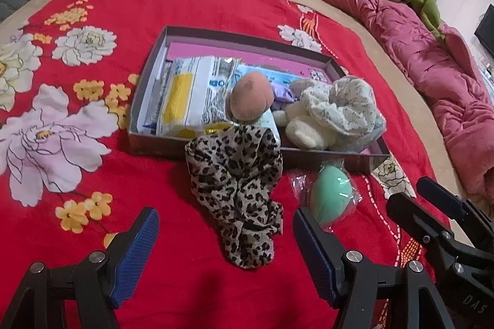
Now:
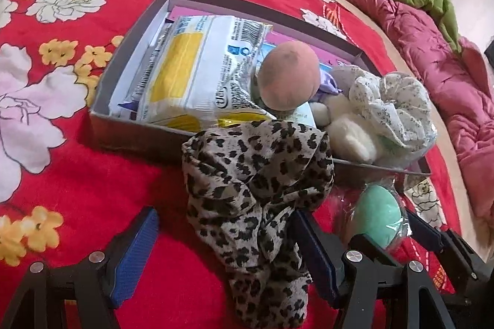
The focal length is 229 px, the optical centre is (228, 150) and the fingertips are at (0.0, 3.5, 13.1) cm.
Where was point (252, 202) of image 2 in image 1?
[228, 177]
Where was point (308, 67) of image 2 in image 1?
[261, 90]
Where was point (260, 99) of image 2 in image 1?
[232, 115]
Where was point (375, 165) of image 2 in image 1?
[326, 150]
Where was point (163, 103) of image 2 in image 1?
[172, 123]
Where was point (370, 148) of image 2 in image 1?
[316, 138]
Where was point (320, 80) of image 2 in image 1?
[275, 96]
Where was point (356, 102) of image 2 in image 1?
[305, 107]
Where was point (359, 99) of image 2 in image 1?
[305, 104]
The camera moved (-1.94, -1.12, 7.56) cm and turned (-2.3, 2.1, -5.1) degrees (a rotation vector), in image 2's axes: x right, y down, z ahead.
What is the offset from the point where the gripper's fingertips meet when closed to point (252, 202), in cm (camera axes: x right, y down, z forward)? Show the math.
Same point in image 1: (228, 177)
Lens distortion: small
Corrected for the turn = (228, 177) rotated by (2.3, -2.1, 5.1) degrees = (218, 167)
Parallax in y = 167 - 202 = -35 px
Pixels from centre = 167 - 150 = 17 px
Depth = (focal length × move down - pixels from centre × move ahead) / parallax = (229 × (-1.12) - 17 × 7.56) / (-35) = (-256.48 - 128.52) / (-35) = -385 / (-35) = 11.0 cm
Right of the camera = (x - centre x) × depth / focal length = (252 - 228) × 11.0 / 229 = 1.2 cm
Down from the camera = (y - centre y) × depth / focal length = (202 - 150) × 11.0 / 229 = 2.5 cm
From the fingertips = (right, down, depth) - fingertips = (1.2, 2.5, 11.0) - (0.0, 3.5, 13.1) = (1.2, -1.0, -2.1) cm
Between the fingers? maybe
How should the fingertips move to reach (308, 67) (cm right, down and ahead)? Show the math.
Same point in image 1: (261, 90)
Lens distortion: too large to triangulate
Estimated depth ≈ 12.1 cm
Right of the camera ≈ 4.7 cm
Down from the camera ≈ -4.8 cm
From the fingertips = (right, down, depth) - fingertips = (4.7, -4.8, 12.1) - (0.0, 3.5, 13.1) = (4.7, -8.3, -1.0) cm
Between the fingers? no
